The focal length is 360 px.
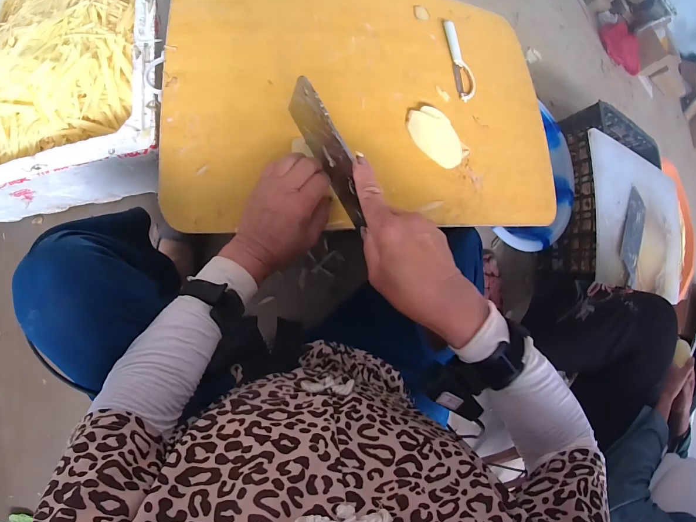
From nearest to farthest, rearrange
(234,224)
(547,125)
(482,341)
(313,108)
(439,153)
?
(482,341)
(313,108)
(234,224)
(439,153)
(547,125)

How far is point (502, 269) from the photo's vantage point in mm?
826

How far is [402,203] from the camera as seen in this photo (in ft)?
1.48

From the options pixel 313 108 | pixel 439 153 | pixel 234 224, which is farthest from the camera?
pixel 439 153

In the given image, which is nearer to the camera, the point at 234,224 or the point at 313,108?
the point at 313,108

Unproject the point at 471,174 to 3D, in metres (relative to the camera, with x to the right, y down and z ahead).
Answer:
(0.180, -0.120, 0.482)

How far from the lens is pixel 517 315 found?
82.6 cm

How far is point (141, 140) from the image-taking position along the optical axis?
36.3cm

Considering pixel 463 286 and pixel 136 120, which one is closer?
pixel 463 286

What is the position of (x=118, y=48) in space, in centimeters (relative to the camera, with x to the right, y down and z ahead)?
(-31.4, -31.5, 37.6)

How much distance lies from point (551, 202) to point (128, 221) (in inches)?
26.25

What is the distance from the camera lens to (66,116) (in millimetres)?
351

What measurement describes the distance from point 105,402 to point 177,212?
0.23 meters

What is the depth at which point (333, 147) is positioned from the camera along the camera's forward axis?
0.34 metres

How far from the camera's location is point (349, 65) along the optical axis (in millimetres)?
432

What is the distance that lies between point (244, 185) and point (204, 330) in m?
0.18

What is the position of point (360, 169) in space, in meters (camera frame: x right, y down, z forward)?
(0.012, -0.081, 0.316)

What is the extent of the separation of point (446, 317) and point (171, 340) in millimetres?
221

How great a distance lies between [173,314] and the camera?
279mm

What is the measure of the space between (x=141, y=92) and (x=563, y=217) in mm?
860

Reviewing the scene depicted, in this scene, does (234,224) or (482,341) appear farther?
(234,224)

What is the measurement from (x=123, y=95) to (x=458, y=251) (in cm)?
52.9

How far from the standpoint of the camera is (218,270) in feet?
1.07
